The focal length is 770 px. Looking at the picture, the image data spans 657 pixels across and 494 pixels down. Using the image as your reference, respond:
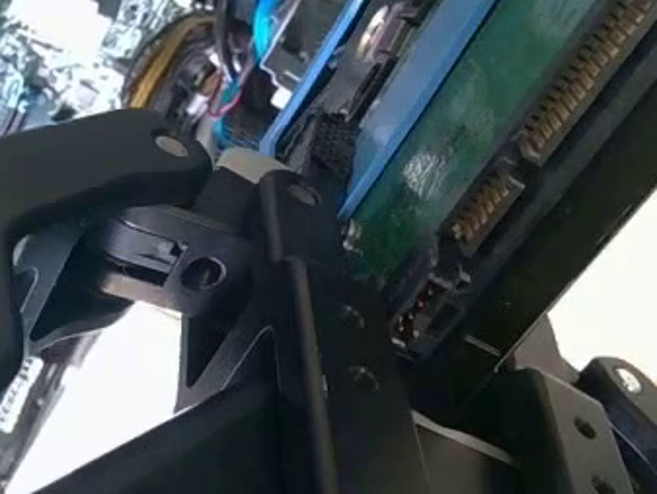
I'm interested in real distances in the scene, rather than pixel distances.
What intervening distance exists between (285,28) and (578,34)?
192 millimetres

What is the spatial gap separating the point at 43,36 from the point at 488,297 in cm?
34.8

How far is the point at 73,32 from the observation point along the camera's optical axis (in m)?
0.386

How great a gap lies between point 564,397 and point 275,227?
44mm

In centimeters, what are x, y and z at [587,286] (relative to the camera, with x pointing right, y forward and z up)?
(16.7, 49.4, -2.5)

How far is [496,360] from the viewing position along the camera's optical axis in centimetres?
10.7

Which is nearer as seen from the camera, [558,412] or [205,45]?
[558,412]

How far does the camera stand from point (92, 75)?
15.84 inches

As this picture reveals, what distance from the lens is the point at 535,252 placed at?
9.8 centimetres

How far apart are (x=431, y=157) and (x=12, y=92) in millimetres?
350

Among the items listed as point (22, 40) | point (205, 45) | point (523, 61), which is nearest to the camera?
point (523, 61)

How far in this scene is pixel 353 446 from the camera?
73mm

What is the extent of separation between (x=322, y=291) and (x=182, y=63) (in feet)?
0.878

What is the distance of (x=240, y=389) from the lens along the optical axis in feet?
0.275

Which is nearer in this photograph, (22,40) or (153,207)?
(153,207)

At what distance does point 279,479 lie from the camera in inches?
2.94

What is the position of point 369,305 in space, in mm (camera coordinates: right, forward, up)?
(5, 94, -7)

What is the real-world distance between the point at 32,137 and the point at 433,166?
5.5cm

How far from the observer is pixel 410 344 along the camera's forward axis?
0.108 m

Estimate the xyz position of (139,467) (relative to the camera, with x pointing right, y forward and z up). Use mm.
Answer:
(-17, 69, -19)

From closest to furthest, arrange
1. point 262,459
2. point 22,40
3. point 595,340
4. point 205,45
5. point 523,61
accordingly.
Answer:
point 262,459
point 523,61
point 205,45
point 22,40
point 595,340

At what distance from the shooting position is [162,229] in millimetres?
104

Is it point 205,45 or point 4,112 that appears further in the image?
point 4,112
